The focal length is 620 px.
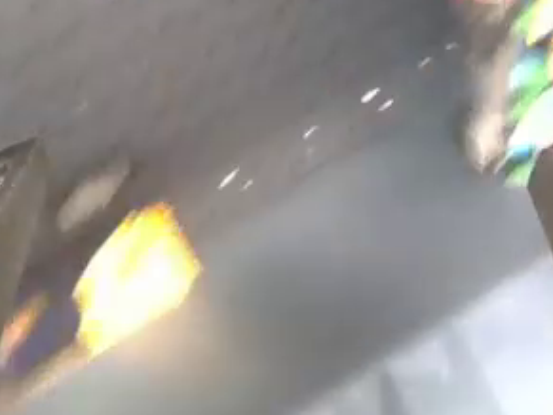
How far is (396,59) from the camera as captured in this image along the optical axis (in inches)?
18.77

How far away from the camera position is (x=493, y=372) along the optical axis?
0.348 meters

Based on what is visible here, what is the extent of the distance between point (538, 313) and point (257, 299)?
0.167m

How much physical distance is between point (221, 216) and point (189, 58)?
111 mm

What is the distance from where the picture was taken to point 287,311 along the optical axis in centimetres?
39.4

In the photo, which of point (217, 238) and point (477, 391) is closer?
point (477, 391)

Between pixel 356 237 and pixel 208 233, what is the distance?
102mm

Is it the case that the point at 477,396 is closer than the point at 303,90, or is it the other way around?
the point at 477,396

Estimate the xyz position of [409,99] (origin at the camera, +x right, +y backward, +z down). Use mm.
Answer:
(102, -478, -82)

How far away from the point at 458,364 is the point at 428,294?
47mm

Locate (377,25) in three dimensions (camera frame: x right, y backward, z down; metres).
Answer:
(0.073, -0.453, -0.132)

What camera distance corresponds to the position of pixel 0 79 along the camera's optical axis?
0.355 metres

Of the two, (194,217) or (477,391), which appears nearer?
(477,391)

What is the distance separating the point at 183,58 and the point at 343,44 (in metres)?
0.120

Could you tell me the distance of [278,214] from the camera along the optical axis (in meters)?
0.434

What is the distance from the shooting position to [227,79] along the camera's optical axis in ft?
1.396

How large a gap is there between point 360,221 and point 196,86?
0.473 feet

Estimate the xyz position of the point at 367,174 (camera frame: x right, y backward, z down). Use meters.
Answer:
(0.065, -0.443, -0.024)

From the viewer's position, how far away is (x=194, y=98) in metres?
0.423

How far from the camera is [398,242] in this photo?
0.411 m

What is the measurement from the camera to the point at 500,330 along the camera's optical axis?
14.27 inches
